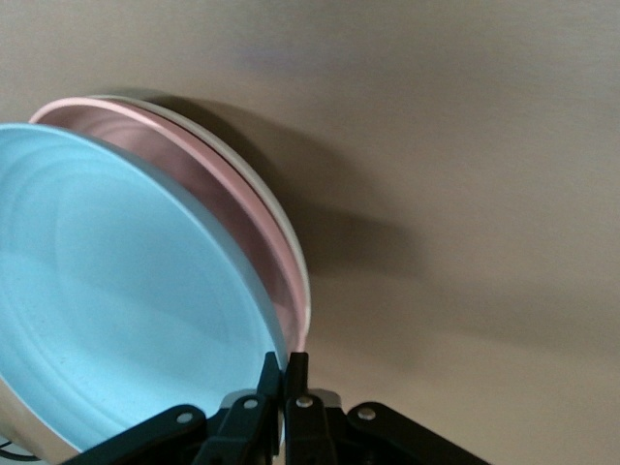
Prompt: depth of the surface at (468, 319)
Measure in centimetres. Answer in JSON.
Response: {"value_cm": 19.9}

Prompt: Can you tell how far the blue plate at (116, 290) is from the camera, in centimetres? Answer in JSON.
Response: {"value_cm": 19.9}

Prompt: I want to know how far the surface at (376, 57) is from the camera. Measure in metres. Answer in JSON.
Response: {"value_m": 0.153}

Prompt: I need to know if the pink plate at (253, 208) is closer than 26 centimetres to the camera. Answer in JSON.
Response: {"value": true}

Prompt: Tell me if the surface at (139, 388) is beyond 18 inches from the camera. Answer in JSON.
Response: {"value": false}

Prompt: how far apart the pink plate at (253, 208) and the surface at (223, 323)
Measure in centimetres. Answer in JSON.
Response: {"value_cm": 6.2}

